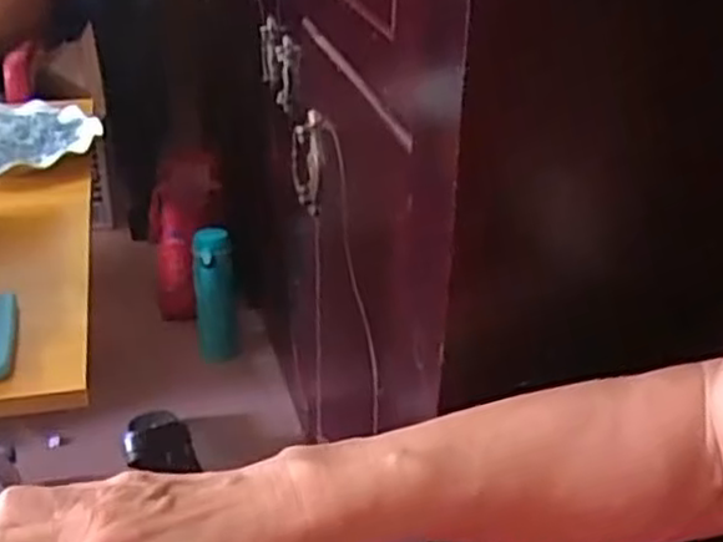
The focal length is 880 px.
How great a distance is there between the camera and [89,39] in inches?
63.76

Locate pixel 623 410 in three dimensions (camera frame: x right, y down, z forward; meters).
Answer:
(0.126, 0.067, 0.426)

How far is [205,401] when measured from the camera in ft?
4.477

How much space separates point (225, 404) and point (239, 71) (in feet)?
1.770

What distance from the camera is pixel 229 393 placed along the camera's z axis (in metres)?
1.396

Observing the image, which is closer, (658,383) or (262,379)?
(658,383)

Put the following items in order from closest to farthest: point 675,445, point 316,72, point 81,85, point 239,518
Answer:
point 239,518
point 675,445
point 316,72
point 81,85

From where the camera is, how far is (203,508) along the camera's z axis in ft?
1.213

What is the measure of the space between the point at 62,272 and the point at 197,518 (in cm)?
38.9

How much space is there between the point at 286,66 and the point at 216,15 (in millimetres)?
357

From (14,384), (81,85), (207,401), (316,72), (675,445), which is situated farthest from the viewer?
(81,85)

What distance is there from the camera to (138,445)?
1.121 m

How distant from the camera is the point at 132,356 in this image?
141.9 cm

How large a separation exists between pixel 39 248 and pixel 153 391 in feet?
2.345

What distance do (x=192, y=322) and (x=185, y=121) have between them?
34.1cm

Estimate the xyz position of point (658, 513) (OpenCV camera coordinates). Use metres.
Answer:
(0.143, 0.117, 0.426)

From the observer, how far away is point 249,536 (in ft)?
1.189

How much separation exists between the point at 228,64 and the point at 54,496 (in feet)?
3.695

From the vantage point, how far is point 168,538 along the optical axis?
0.352 m

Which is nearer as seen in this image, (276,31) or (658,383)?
(658,383)

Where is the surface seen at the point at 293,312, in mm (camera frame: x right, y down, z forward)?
(-110, 66, 1409)

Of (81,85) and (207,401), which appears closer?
(207,401)

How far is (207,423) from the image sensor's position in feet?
4.447
